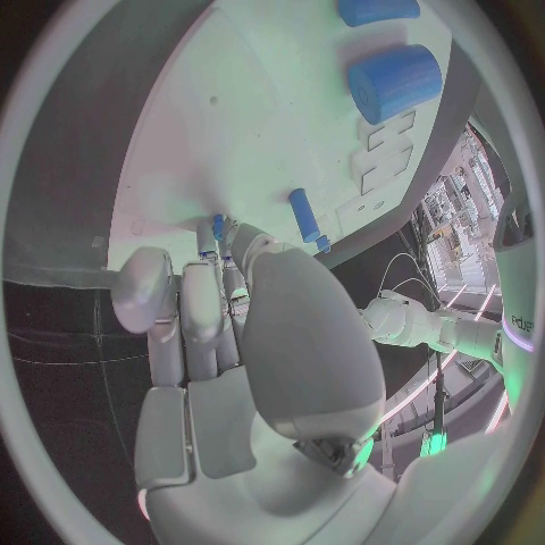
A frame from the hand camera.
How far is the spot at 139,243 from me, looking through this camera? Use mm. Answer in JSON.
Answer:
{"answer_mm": 129}
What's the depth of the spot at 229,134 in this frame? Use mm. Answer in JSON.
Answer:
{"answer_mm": 82}
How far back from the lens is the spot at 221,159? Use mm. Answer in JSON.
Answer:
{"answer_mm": 96}
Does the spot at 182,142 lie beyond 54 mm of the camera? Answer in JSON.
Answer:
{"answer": true}
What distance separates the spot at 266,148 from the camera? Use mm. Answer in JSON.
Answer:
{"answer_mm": 100}
